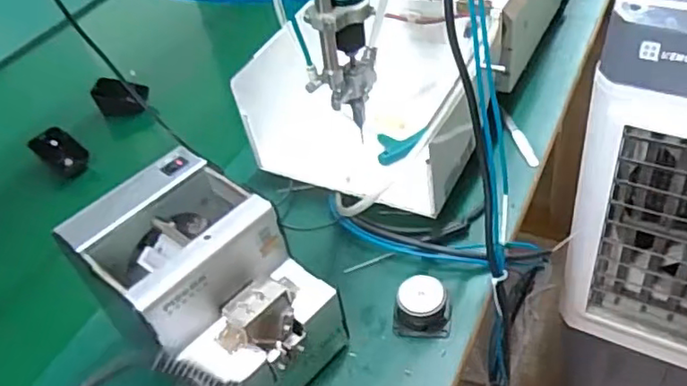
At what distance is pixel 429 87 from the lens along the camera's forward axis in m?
0.710

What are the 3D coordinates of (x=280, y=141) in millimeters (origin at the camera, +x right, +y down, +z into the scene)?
(-66, -56, 674)

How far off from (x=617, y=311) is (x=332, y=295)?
1.871ft

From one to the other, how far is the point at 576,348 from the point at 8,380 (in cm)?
86.6

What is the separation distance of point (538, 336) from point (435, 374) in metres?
0.890

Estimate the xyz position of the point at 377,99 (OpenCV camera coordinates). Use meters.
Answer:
(0.040, -0.108, 0.718)

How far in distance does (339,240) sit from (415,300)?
0.124 meters

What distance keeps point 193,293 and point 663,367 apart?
78.1 cm

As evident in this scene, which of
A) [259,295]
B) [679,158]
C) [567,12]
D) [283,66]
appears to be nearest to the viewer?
[259,295]

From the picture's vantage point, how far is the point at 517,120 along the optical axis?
2.446 ft

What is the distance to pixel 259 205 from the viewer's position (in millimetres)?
493

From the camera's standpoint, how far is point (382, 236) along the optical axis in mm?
628

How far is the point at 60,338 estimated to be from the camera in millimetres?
610

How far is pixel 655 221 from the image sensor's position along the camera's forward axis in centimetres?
76.1

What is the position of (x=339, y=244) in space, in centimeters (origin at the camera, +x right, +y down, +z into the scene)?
(-0.3, 5.3, 64.0)

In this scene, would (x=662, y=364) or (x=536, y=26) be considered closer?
(x=536, y=26)

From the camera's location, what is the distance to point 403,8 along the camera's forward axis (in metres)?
0.696

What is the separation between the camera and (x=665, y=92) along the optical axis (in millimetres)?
614

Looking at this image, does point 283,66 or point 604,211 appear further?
point 604,211

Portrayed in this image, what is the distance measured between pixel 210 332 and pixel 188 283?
49mm

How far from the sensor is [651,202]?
756 mm

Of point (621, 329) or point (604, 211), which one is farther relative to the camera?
point (621, 329)

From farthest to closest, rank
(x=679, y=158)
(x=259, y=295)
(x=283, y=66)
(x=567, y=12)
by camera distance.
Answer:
1. (x=567, y=12)
2. (x=679, y=158)
3. (x=283, y=66)
4. (x=259, y=295)
